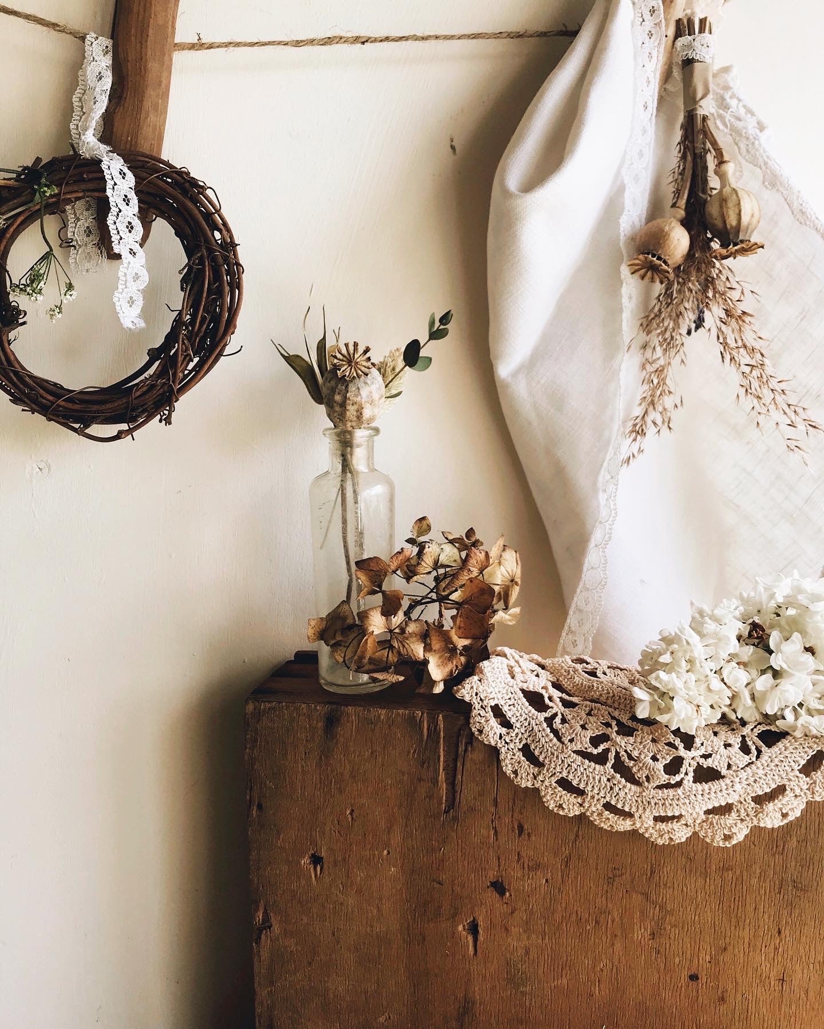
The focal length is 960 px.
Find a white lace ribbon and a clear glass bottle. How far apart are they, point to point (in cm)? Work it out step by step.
White lace ribbon: pixel (114, 189), depth ~ 48.2 cm
Clear glass bottle: pixel (348, 536), depth ~ 51.5 cm
Gap in the image plane ~ 21.0 cm
Depth gap = 51.5 - 48.2 = 3.3 cm
Straight-line distance = sqrt(gap in the image plane**2 + depth gap**2) = sqrt(21.0**2 + 3.3**2) = 21.3 cm
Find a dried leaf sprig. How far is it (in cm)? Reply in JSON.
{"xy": [705, 281], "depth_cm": 52.3}
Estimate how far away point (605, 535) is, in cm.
51.5
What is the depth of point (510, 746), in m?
0.456
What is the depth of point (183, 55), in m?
0.544
